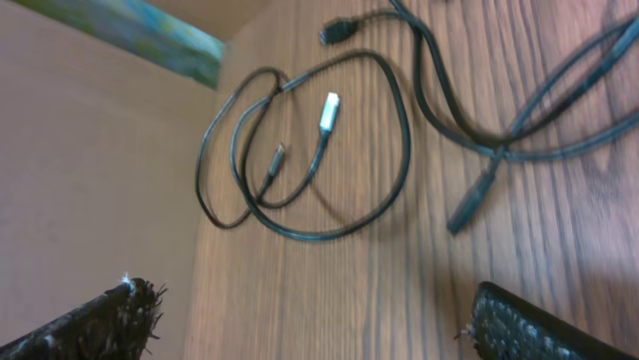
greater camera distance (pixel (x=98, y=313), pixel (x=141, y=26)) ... pixel (x=141, y=26)
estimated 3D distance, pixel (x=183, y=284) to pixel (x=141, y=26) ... 34.8 cm
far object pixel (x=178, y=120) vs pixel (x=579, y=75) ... pixel (x=178, y=120)
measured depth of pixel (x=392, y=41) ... 23.6 cm
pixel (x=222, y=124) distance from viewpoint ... 42.4 cm
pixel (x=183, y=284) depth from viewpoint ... 38.7 cm
